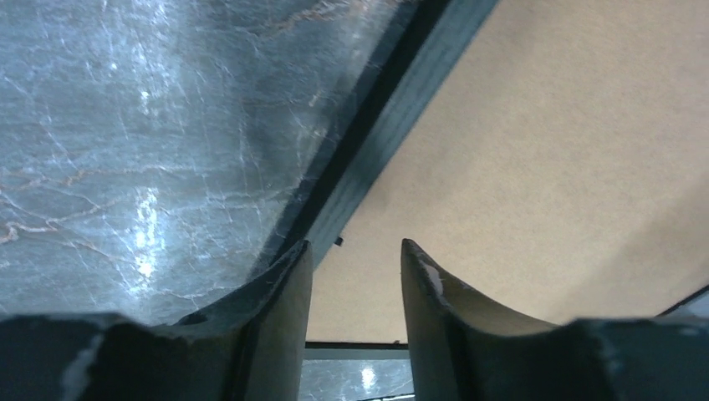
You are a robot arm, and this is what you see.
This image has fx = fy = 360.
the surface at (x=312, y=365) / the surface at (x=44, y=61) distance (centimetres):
25
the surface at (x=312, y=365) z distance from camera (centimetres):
27
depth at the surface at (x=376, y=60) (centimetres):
13
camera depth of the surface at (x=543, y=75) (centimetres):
15
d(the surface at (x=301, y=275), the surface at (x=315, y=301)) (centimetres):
10
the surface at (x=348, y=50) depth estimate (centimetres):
12
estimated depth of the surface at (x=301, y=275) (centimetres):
11
